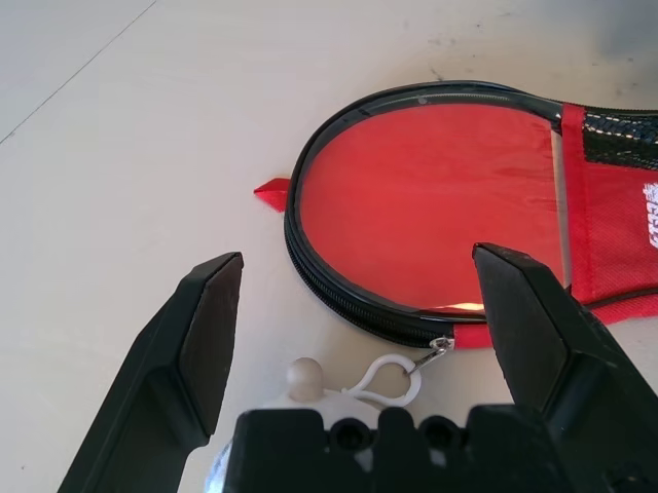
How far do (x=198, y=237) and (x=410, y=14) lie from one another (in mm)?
281

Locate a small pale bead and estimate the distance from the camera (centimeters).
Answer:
(305, 378), 15.5 centimeters

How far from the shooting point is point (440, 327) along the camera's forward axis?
0.19 meters

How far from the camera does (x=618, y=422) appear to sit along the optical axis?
0.222ft

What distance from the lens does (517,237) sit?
219mm

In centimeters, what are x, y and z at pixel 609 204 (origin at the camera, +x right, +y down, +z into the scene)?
(14.7, -2.3, 21.2)

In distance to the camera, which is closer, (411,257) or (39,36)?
(411,257)

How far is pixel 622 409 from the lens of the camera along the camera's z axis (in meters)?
0.07

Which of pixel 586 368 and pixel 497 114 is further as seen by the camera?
pixel 497 114

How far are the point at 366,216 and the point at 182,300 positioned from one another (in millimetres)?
165

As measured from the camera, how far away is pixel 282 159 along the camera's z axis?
291 millimetres

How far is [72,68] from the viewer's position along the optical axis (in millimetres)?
404

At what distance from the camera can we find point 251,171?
288 millimetres

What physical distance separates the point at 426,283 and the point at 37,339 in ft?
0.74

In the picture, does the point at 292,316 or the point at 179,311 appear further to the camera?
the point at 292,316

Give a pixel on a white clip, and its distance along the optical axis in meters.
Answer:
(390, 380), 0.198 meters

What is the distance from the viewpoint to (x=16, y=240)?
28.2 centimetres

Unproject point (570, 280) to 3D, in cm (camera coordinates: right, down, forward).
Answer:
(11.8, 1.6, 19.9)

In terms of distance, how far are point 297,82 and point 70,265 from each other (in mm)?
220
